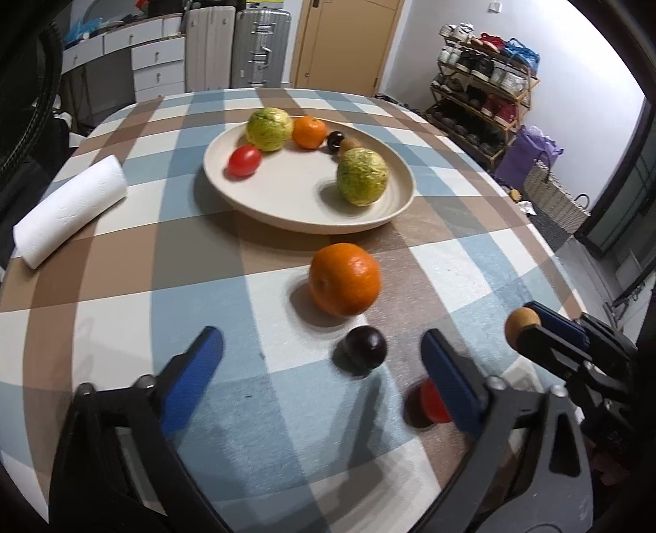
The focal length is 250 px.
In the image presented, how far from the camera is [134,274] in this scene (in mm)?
158

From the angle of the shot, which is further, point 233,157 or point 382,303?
point 233,157

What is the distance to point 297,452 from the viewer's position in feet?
0.366

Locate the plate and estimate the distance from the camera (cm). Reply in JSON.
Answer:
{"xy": [295, 204], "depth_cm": 23.2}

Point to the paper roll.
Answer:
[70,212]

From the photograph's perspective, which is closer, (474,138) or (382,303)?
(382,303)

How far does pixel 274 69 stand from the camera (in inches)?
54.41

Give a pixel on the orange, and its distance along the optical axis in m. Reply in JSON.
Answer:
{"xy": [345, 278], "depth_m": 0.145}

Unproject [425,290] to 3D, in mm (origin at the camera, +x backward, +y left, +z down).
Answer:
(-202, -89, 27)

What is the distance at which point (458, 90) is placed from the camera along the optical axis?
1.372m

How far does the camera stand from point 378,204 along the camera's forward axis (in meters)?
0.254

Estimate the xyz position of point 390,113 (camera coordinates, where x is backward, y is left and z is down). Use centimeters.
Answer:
(-52.0, -16.8, -34.8)

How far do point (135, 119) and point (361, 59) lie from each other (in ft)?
8.031

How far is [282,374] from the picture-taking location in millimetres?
141

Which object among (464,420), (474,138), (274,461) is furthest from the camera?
(474,138)

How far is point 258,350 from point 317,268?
0.064 metres

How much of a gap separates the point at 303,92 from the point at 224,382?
605 mm

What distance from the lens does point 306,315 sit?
16.9 cm

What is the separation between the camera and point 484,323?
0.190 metres

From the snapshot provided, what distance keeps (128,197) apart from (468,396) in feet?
1.035

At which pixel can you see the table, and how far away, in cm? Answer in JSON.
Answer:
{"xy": [123, 286], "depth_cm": 14.9}

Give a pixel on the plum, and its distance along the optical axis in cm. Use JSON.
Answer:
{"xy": [365, 344], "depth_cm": 14.0}
